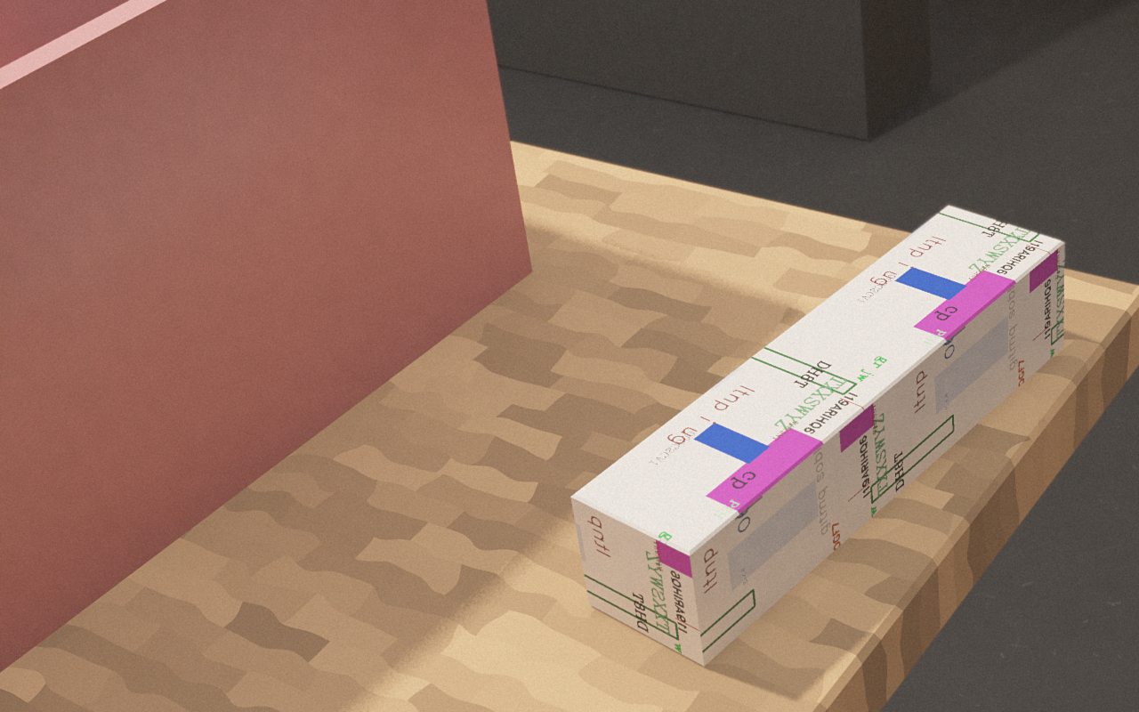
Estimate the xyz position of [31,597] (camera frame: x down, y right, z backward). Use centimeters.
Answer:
(7.4, -16.5, -60.1)

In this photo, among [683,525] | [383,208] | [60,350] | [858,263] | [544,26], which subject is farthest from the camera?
[544,26]

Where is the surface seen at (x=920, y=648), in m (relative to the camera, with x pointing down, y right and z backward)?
(0.088, 0.106, -0.589)

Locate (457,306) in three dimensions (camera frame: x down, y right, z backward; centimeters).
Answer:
(-1.8, -4.1, -71.9)

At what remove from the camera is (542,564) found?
23.88 inches

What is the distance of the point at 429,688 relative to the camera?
1.864 ft

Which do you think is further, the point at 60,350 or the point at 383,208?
the point at 383,208

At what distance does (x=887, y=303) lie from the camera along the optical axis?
621 millimetres

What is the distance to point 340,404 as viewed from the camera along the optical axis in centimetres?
68.5

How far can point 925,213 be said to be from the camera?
2.042 metres

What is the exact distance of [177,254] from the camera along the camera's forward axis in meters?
0.607

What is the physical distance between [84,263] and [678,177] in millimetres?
1623

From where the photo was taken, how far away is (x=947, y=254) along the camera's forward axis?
2.101 feet

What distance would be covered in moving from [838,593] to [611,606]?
0.067m

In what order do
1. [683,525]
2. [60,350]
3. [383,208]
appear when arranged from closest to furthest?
[683,525]
[60,350]
[383,208]

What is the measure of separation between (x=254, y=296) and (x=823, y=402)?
190 mm

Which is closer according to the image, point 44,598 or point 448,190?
point 44,598

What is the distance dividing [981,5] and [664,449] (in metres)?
1.963

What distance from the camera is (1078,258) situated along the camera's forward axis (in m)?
1.934

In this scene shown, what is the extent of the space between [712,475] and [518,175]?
0.280 meters

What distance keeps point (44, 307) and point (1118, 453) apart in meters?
1.276

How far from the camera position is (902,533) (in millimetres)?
596

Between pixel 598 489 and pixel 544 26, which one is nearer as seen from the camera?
pixel 598 489
